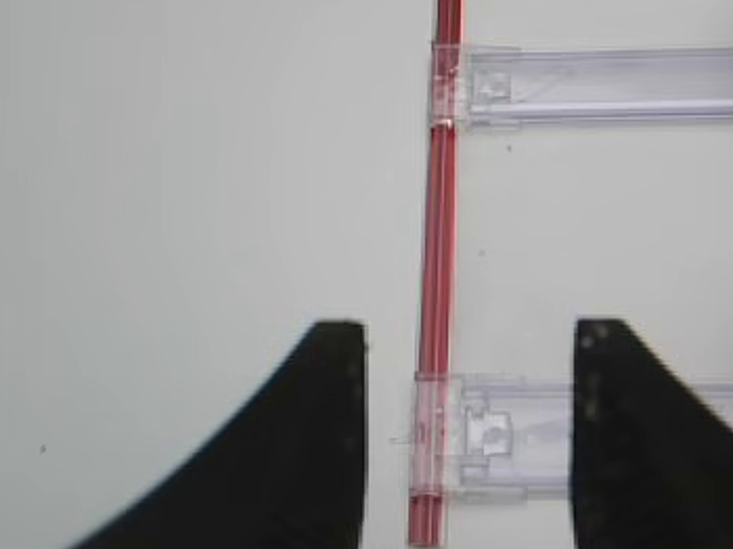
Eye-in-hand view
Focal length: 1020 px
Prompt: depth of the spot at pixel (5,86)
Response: Around 439 millimeters.

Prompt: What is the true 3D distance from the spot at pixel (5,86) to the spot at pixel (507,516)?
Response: Around 271 millimeters.

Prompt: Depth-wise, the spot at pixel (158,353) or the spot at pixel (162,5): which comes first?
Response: The spot at pixel (158,353).

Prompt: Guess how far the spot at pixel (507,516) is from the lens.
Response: Around 328 millimeters.

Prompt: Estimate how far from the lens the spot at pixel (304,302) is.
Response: Around 371 millimeters.

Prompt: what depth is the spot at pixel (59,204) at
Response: Around 407 millimeters.

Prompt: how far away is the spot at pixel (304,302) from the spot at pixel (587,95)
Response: Around 136 millimeters.

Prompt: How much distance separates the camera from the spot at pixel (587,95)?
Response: Around 393 millimeters.

